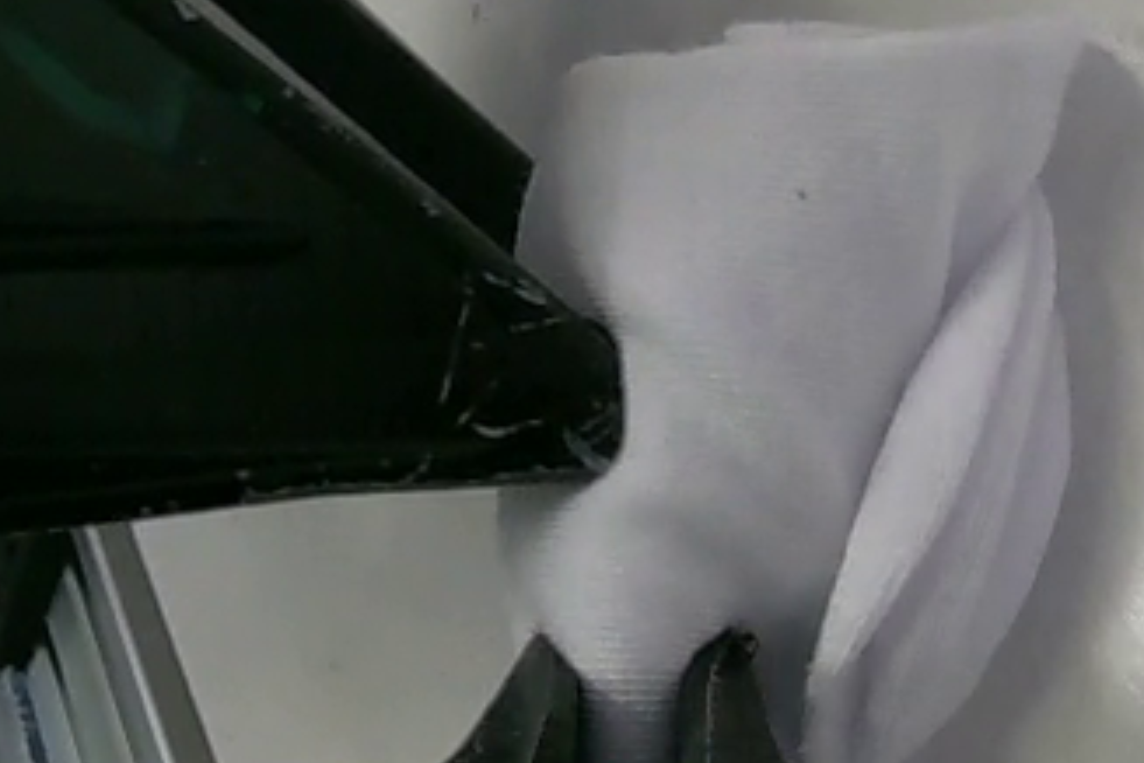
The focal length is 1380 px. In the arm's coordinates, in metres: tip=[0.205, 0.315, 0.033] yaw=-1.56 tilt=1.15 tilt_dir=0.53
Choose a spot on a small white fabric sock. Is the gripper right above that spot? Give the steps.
Small white fabric sock: at (799, 218)
Going straight down, the gripper lands at: (813, 660)
Offset right in the picture ~ 0.027 m
Offset up in the picture ~ 0.044 m
Picture right, in the arm's axes = (cos(yaw), sin(yaw)) = (cos(-1.56), sin(-1.56)) = (0.011, -1.000)
Picture up, in the arm's axes = (-sin(yaw), cos(yaw)) = (1.000, 0.011)
Move = offset right * picture right + offset up * picture up = 0.027 * (0.011, -1.000) + 0.044 * (1.000, 0.011) = (0.044, -0.027) m
Target = tip + move = (0.205, 0.315) + (0.044, -0.027) = (0.249, 0.288) m
Length of the move = sqrt(0.044**2 + (-0.027)**2) = 0.052 m
Lined up (within 0.02 m)? 0.052 >= 0.02, so no
